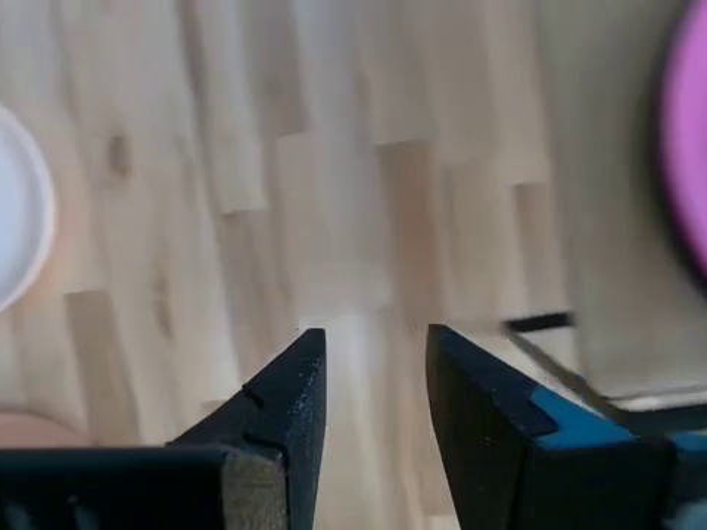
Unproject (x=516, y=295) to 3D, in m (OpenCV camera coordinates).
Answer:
(0.120, 0.022, 0.359)

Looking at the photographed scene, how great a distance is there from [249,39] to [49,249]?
9.01 inches

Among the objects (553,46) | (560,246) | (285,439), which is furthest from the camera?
(560,246)

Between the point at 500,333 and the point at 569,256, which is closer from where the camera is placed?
the point at 569,256

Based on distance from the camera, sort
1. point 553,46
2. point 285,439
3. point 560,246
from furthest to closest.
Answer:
point 560,246
point 553,46
point 285,439

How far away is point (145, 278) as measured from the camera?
0.369 metres

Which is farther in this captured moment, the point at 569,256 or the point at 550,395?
the point at 569,256

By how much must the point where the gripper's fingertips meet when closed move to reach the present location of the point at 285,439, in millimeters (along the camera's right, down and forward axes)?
(-14, 3, -51)

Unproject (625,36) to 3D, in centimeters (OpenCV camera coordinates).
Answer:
(11.2, -9.5, 20.1)

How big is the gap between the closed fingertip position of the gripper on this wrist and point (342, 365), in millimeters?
266

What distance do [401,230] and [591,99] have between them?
17.3 centimetres

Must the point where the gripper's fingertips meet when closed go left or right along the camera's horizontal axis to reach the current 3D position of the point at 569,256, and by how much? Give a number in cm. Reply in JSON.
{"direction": "right", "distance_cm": 8.9}

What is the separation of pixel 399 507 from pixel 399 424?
0.067 meters

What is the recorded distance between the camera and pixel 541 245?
355 mm

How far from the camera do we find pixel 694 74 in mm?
176

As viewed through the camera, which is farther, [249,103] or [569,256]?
[249,103]

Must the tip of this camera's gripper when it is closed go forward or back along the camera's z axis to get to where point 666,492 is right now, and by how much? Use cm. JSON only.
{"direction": "back", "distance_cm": 6.9}

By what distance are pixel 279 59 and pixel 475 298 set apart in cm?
23.0

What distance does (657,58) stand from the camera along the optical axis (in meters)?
0.201

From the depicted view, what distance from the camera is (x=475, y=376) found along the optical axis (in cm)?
8.0

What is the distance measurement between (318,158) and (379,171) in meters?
0.046

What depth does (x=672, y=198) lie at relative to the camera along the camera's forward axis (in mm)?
180

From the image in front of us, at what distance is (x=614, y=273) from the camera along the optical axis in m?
0.209

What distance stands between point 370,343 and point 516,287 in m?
0.116

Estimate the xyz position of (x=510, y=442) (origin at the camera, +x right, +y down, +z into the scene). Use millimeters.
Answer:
(21, 24, 66)

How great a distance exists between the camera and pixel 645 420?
0.212m

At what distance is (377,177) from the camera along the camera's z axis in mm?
356
